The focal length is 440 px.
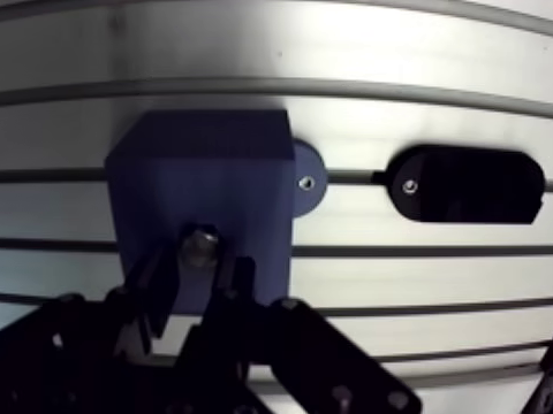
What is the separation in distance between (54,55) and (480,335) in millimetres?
348

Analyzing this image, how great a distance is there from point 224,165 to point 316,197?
84 mm

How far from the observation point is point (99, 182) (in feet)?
0.795

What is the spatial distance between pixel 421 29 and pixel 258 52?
3.31 inches

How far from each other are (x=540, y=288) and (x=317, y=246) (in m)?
0.180

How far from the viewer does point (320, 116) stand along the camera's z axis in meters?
0.227

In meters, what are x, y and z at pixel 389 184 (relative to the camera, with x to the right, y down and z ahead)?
(0.062, -0.012, 0.237)

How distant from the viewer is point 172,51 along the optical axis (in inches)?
8.20

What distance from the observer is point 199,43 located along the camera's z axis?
0.207 metres

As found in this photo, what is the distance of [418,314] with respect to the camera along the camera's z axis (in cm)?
29.6

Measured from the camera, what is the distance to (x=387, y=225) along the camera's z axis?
25.9 cm

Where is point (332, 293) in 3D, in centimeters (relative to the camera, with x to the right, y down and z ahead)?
(3.6, 5.7, 28.3)

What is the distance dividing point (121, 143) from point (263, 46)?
0.085 m

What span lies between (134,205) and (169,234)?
0.062ft

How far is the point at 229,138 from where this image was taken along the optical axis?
0.606 ft

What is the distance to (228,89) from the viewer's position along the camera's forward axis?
0.225 meters

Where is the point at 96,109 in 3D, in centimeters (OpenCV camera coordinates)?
(-9.8, -5.3, 22.1)

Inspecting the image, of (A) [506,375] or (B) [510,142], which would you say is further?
(A) [506,375]

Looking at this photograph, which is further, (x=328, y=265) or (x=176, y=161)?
(x=328, y=265)

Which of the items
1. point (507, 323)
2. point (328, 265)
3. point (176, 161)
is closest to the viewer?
point (176, 161)

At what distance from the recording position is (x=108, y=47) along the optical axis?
8.08 inches

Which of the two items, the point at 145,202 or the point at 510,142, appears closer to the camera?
the point at 145,202

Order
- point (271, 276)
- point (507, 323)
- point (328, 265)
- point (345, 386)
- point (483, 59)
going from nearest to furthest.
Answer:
point (345, 386)
point (271, 276)
point (483, 59)
point (328, 265)
point (507, 323)
